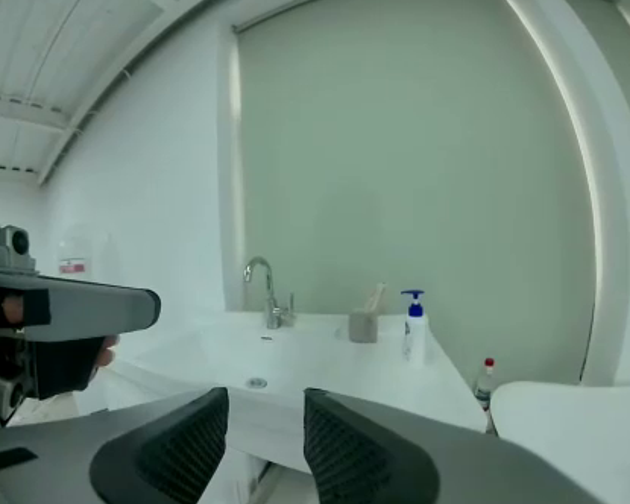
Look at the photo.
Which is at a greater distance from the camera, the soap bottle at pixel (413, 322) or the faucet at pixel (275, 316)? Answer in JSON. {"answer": "faucet"}
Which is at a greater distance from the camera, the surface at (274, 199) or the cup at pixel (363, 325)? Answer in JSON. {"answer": "surface at (274, 199)"}
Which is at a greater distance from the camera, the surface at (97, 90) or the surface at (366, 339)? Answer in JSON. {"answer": "surface at (97, 90)"}
